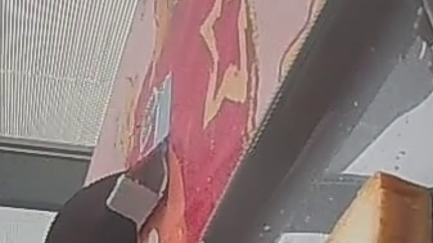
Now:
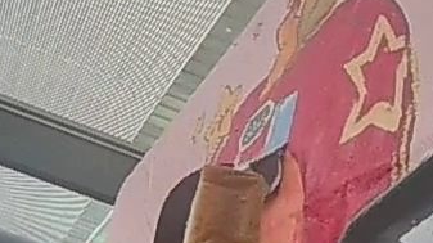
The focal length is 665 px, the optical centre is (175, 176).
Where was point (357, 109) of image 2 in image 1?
[214, 81]
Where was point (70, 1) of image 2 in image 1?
out of view
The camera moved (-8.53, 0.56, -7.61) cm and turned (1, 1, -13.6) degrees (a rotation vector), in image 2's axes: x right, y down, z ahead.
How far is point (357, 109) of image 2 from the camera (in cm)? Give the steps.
Same point in image 1: (214, 81)
Lens distortion: small
With the camera's turn undone = (214, 81) rotated by (-1, -1, 13.6) degrees = (222, 103)
Parallax in x = 222 - 357 = -135 px
Pixels from centre = 222 - 175 = 47 px
Depth = (focal length × move right - pixels from centre × move ahead) / parallax = (665 × (-8.53) - 47 × (-7.61)) / (-135) = (-5672.45 - (-357.67)) / (-135) = -5314.78 / (-135) = 39.4 cm
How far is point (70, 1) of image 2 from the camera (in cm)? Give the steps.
Same point in image 1: out of view, so can't triangulate
Depth by eye ≈ 124.0 cm
